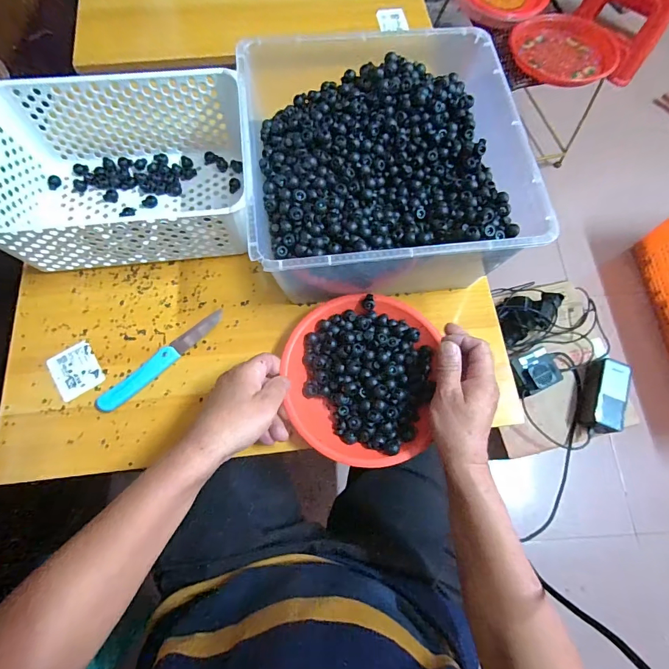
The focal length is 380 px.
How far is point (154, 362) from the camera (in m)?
0.45
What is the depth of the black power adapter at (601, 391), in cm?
71.5
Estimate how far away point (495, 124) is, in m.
0.40
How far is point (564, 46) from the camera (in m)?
0.88
